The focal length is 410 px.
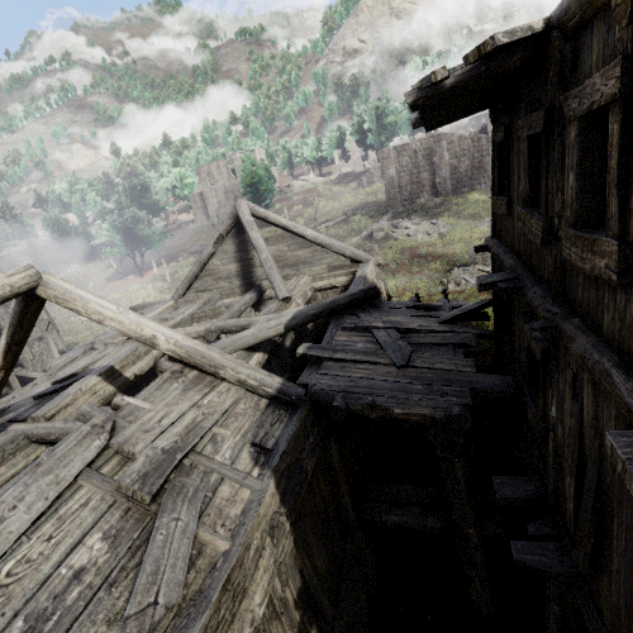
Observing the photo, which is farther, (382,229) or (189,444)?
(382,229)

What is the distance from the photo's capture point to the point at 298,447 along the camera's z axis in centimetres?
603

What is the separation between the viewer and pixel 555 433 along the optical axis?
16.6 feet

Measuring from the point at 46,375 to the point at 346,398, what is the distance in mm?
9799

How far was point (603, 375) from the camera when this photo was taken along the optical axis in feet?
10.4

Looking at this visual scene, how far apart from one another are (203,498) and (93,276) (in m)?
79.0

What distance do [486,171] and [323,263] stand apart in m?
31.7

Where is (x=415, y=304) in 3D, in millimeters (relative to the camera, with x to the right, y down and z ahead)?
(2537, -288, 10644)

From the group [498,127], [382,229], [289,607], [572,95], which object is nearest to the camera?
[572,95]

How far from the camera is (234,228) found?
15.8 m

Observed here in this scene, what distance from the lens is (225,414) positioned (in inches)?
240

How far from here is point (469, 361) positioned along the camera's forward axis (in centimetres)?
764

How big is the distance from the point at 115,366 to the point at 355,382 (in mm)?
7372

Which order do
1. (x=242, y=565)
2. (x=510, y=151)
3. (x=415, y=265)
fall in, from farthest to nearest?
1. (x=415, y=265)
2. (x=510, y=151)
3. (x=242, y=565)

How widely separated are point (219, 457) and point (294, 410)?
1.55 m

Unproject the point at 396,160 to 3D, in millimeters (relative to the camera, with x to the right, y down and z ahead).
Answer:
(7975, -15659, 42160)

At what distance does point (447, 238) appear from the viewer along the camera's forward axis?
102 ft

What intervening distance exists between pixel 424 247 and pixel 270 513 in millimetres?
28077

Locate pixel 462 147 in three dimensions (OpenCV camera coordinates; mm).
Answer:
(13751, -15941, 40113)

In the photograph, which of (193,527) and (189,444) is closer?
(193,527)

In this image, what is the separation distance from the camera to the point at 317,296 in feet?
53.0

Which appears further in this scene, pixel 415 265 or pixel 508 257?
pixel 415 265

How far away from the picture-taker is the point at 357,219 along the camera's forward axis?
1858 inches
